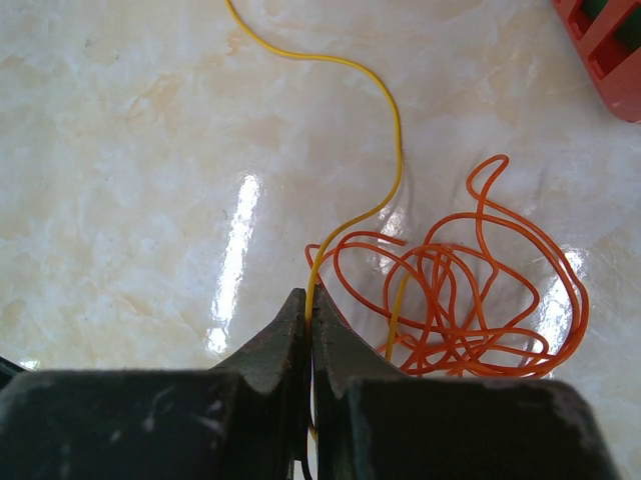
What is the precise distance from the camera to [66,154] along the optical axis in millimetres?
224

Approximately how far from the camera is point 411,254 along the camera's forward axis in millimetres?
163

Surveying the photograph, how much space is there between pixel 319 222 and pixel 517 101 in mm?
92

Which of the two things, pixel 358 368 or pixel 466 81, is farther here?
pixel 466 81

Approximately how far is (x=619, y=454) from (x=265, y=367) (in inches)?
5.67

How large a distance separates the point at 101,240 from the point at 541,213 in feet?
0.710

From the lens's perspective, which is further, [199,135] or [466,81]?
[199,135]

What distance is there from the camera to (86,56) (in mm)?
218

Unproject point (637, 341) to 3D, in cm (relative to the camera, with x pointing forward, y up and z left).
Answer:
(13.8, -3.5, -11.3)

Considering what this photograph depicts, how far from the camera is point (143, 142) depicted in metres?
0.206

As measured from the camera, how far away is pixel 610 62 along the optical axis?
11.5cm

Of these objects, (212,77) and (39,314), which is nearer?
(212,77)

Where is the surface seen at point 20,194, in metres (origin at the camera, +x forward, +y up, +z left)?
(0.236, 0.030, 0.183)

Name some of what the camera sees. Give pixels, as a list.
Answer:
- tangled orange cable [471,290]
- yellow cable [399,151]

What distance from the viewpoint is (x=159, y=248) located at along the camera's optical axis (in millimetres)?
204

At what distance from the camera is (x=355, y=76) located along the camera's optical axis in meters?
0.169

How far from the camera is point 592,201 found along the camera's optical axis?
14.2 centimetres
